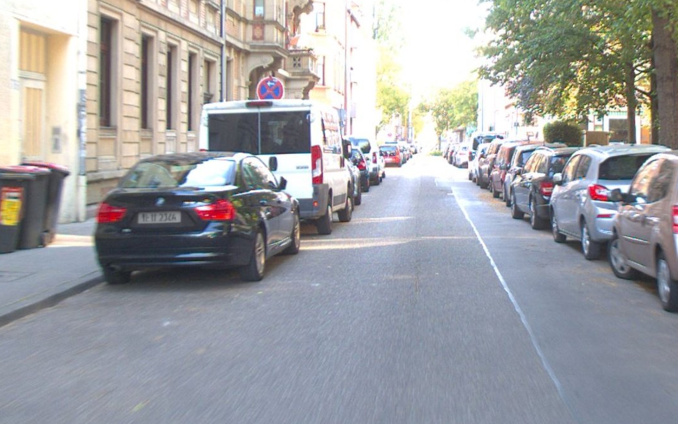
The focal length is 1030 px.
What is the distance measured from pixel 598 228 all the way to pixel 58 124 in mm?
9595

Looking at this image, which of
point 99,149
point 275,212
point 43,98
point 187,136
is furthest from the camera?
point 187,136

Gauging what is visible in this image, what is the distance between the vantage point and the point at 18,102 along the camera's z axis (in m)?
15.8

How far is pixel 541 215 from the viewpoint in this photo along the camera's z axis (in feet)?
61.7

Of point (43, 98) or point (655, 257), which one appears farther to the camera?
point (43, 98)

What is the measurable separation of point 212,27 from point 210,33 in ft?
2.89

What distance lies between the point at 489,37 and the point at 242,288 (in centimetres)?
3003

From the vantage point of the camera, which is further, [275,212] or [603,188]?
[603,188]

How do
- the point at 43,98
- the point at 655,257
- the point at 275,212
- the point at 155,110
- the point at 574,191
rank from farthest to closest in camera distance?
the point at 155,110 → the point at 43,98 → the point at 574,191 → the point at 275,212 → the point at 655,257

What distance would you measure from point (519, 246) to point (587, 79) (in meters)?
26.0

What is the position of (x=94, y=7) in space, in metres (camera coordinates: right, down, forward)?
(-4.39, -3.52, 18.97)

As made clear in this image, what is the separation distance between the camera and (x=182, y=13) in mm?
26101

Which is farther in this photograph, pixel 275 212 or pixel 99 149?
pixel 99 149

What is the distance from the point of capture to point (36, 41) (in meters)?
17.8

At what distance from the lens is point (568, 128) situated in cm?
4742

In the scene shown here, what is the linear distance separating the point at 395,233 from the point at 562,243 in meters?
2.97

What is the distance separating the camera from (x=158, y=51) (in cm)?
2401

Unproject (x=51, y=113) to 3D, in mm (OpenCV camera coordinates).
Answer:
(-4877, -1604, 18158)

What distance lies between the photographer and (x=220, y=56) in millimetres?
30957

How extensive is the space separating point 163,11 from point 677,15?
44.4 ft

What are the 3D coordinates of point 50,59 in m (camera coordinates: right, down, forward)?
(-4.90, -2.50, 18.11)

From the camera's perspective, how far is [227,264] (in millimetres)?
11474

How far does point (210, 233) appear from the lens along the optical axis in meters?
10.9
